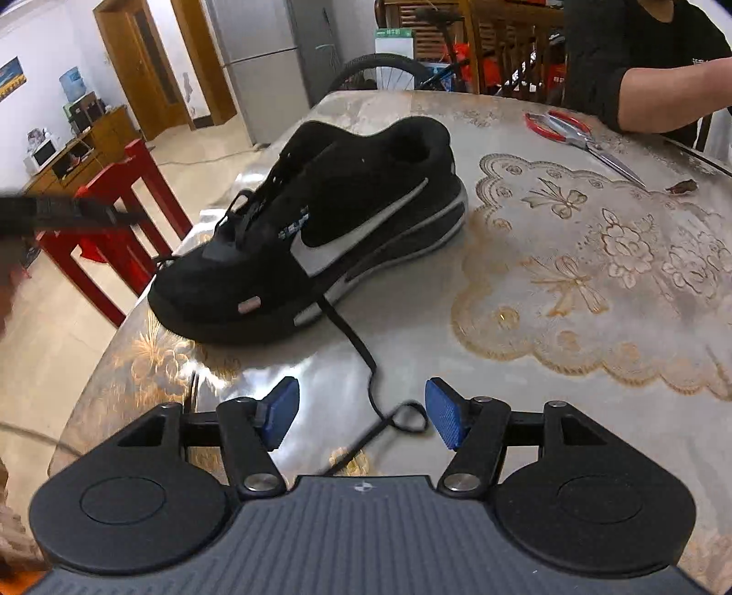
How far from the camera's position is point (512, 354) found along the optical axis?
0.734ft

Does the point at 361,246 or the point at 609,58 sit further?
the point at 609,58

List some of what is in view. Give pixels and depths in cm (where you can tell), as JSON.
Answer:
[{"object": "red chair", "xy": [119, 206]}, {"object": "black shirt", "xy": [641, 60]}, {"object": "patterned table", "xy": [571, 320], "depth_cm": 23.0}, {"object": "black sneaker", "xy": [347, 214], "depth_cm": 22.7}]

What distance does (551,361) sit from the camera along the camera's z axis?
214 mm

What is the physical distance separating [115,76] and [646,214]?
13.147 ft

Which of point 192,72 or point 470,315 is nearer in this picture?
point 470,315

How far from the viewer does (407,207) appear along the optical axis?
9.49 inches

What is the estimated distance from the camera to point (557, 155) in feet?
1.227

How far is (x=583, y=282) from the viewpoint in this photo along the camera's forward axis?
0.250 metres

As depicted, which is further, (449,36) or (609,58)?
(449,36)

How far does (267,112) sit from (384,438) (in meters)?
2.082

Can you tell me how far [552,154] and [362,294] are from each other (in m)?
0.329

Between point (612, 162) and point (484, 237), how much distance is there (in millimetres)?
268

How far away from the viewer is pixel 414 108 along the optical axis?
1.660ft

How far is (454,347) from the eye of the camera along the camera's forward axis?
0.236 m

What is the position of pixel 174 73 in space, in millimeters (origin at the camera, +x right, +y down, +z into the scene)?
(-1680, -1991, 2209)

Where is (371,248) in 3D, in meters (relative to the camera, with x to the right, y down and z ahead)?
(0.005, -0.035, 0.246)

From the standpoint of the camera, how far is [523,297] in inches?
9.91
